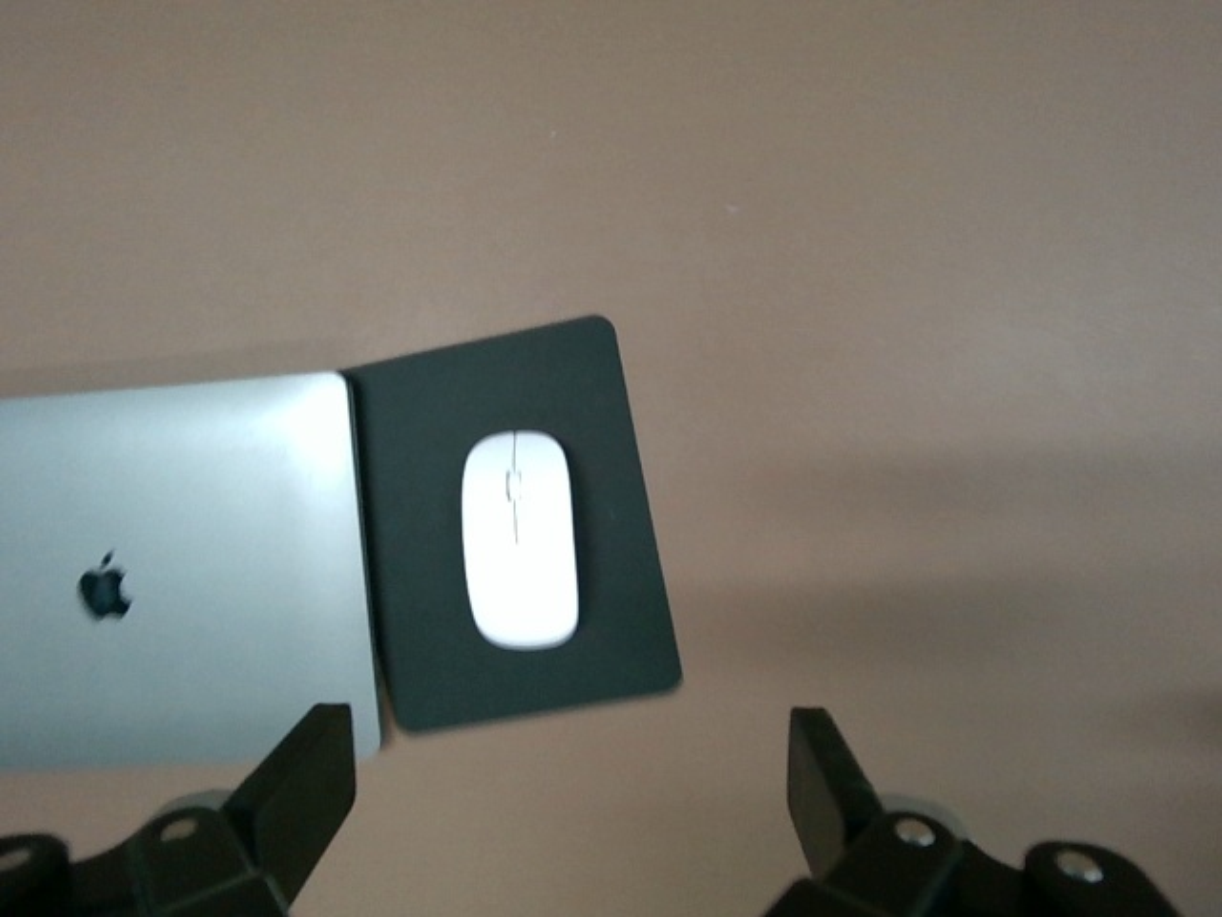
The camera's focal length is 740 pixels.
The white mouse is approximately 5.6 cm in width.
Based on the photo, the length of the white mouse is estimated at 11.4 cm.
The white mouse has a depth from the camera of 38.4 cm.
